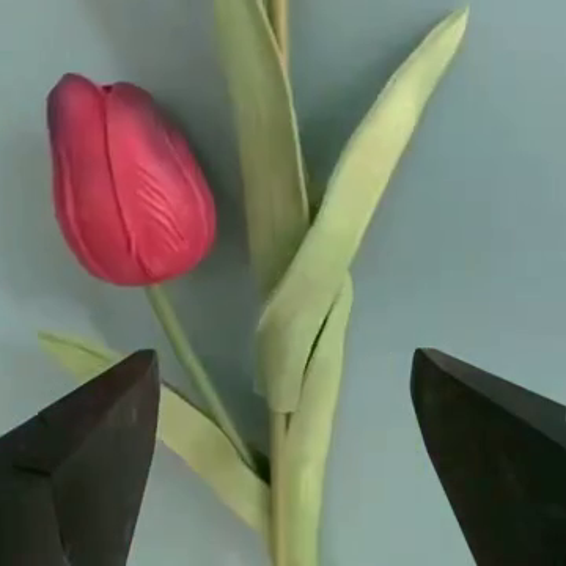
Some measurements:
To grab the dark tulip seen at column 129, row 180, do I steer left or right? Left.
